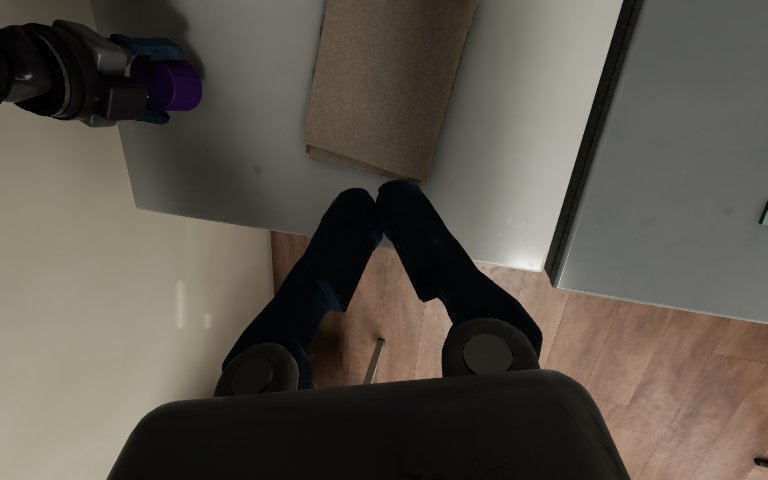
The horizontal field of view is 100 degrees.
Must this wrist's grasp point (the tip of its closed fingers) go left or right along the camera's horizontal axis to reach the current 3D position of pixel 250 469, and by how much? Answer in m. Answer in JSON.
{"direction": "left", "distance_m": 0.017}

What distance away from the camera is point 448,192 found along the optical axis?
0.394m

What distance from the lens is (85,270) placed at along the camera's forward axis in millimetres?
715

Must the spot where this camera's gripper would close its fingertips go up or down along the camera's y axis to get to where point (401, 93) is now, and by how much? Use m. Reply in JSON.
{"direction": "up", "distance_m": 0.143}

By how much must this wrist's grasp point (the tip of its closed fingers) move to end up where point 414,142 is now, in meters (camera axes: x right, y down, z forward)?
(0.035, -0.096, 0.239)

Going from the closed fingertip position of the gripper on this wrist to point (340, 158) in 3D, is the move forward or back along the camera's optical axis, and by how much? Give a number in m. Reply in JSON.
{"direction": "forward", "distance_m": 0.267}

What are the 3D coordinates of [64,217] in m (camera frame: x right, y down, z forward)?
(-0.647, -0.046, 0.660)

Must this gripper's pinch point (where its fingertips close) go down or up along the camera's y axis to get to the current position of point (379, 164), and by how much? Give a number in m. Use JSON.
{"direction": "up", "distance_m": 0.075}

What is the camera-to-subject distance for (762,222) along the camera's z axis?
0.334 metres

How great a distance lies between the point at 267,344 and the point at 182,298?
1.117 metres

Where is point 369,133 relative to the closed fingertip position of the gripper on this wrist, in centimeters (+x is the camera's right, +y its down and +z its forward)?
(-1.5, -10.8, 24.6)

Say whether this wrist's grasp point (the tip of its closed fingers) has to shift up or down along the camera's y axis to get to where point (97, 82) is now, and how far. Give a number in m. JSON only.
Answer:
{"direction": "up", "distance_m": 0.116}

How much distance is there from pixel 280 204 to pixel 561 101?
0.357 m

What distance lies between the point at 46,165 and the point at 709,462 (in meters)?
2.492

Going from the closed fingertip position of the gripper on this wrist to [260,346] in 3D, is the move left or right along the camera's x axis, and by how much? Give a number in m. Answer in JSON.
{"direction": "left", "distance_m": 0.028}

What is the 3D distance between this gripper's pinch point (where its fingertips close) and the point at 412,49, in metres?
0.276

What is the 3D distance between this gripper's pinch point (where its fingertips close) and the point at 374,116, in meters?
0.269

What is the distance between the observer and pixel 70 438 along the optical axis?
0.737 metres

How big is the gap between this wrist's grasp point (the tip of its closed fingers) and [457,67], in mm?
286

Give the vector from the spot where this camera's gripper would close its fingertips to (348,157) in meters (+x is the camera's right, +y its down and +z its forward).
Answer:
(-0.041, -0.086, 0.264)
